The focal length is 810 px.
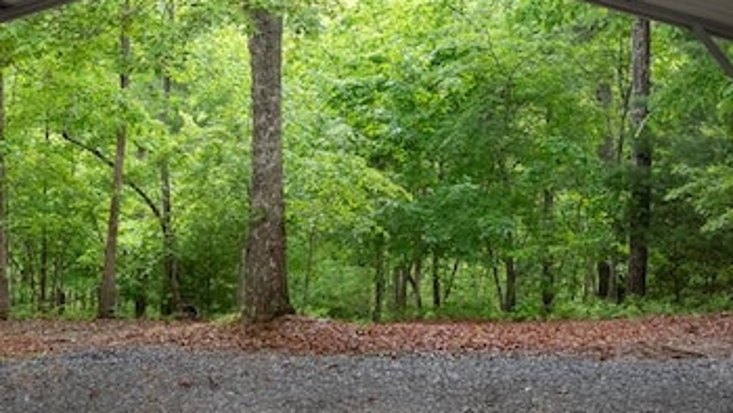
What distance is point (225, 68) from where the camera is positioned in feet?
53.9

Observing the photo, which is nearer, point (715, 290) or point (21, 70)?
point (21, 70)

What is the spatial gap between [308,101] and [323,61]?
1933 millimetres

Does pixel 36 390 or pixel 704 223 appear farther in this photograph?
pixel 704 223

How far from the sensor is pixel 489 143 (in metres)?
13.6

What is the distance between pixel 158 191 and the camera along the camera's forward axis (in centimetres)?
1591

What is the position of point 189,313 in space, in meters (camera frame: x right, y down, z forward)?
(-3.25, 1.94, 14.90)

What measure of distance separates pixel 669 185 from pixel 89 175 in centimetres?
1067

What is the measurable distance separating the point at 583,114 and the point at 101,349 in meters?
9.00

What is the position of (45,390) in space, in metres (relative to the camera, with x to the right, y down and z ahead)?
(-2.94, 1.68, 7.42)

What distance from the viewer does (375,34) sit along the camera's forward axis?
635 inches

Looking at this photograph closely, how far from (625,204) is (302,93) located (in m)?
6.00

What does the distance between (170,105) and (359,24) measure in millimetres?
4301

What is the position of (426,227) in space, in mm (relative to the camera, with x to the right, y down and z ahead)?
(998, 340, 13962)

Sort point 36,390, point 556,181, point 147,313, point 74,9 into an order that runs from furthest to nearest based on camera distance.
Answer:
point 147,313
point 556,181
point 74,9
point 36,390

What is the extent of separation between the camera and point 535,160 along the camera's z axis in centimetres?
1415

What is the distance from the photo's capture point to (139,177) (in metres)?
15.3

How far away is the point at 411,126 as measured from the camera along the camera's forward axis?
14354 millimetres

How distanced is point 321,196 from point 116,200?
12.9 ft

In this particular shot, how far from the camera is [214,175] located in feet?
46.9

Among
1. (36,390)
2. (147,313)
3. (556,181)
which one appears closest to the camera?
(36,390)

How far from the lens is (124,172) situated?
15157 millimetres

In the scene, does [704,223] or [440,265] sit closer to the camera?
[704,223]
